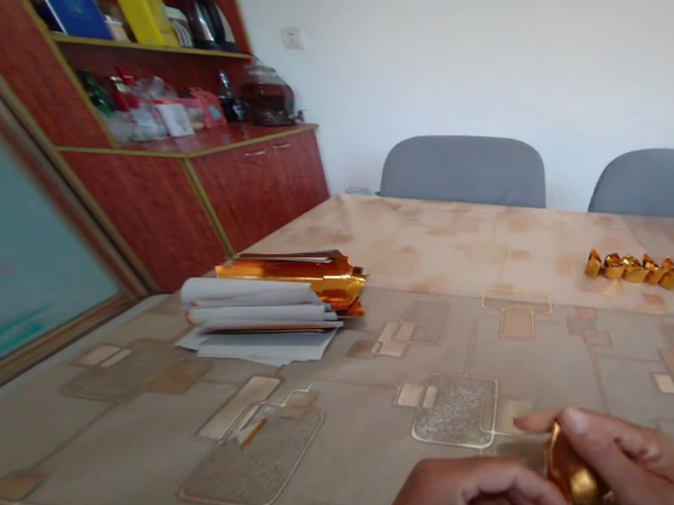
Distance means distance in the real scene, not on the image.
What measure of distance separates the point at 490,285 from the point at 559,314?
0.343ft

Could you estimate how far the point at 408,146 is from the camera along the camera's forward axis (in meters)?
0.815

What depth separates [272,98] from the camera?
1.653 m

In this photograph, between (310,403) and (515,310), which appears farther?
(515,310)

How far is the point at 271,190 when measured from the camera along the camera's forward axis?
1633mm

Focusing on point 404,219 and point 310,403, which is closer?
point 310,403

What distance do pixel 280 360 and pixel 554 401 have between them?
0.872 ft

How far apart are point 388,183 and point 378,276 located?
43.9 centimetres

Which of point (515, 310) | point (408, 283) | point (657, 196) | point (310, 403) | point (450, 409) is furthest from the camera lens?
point (657, 196)

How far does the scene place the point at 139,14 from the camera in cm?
132.9

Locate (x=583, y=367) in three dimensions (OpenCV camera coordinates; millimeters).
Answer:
(232, 154, 286)

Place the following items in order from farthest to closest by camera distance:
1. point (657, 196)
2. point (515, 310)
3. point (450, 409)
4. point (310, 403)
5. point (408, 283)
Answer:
point (657, 196)
point (408, 283)
point (515, 310)
point (310, 403)
point (450, 409)

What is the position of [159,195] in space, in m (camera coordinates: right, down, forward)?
(-0.524, -0.245, 1.396)

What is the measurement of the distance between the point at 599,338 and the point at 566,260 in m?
0.198

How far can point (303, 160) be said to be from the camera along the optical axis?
5.829 ft

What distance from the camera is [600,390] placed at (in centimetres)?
26.2

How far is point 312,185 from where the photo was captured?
186.5 cm

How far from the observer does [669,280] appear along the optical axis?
354mm

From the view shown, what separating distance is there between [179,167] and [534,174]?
106.1 centimetres

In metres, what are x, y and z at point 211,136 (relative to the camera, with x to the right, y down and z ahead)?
(-0.489, -0.659, 1.762)

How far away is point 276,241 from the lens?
0.643 meters

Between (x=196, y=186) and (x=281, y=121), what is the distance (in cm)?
65.8
